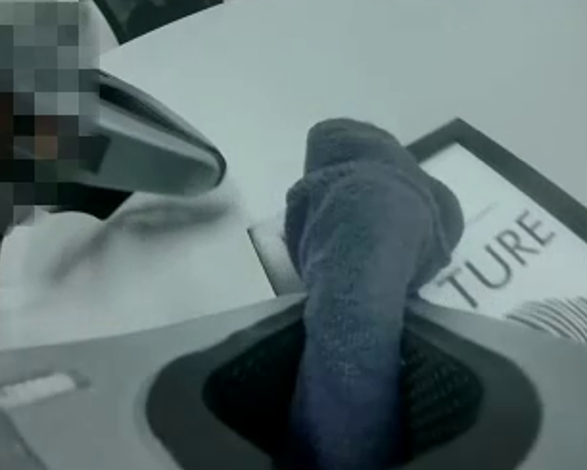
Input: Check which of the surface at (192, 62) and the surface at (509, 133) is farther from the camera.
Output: For the surface at (192, 62) versus the surface at (509, 133), the deeper object is the surface at (192, 62).
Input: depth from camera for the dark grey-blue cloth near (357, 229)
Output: The depth of the dark grey-blue cloth near (357, 229) is 9.2 cm.
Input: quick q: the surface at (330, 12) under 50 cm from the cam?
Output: yes
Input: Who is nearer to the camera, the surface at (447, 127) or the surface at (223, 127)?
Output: Depth-wise, of the surface at (447, 127) and the surface at (223, 127), the nearer is the surface at (447, 127).
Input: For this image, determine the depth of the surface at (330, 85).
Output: The estimated depth of the surface at (330, 85) from the camera is 23.0 cm.
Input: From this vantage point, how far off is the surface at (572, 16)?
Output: The camera sees the surface at (572, 16) at a depth of 22.3 cm.
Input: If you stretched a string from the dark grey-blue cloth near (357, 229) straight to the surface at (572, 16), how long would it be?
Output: The distance of the dark grey-blue cloth near (357, 229) from the surface at (572, 16) is about 50.3 cm.
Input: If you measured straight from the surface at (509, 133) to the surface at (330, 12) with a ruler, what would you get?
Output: The distance of the surface at (509, 133) from the surface at (330, 12) is about 33.3 cm.
